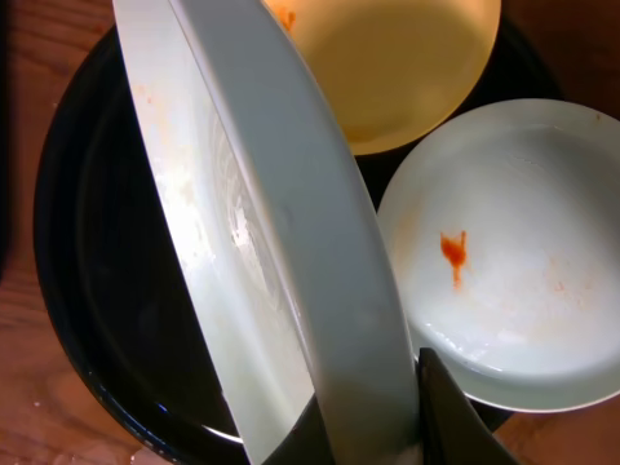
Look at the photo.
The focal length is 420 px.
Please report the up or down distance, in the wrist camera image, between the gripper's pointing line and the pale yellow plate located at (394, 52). up: 6.4 cm
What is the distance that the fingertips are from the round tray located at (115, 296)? 26.0 cm
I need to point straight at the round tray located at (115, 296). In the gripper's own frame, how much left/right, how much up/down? left: 17.9 cm, then down: 8.8 cm
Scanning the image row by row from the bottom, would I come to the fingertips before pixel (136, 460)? no
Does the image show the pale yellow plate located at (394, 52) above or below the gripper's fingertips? above
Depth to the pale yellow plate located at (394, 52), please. 28.1 cm
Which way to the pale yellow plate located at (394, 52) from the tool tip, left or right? right
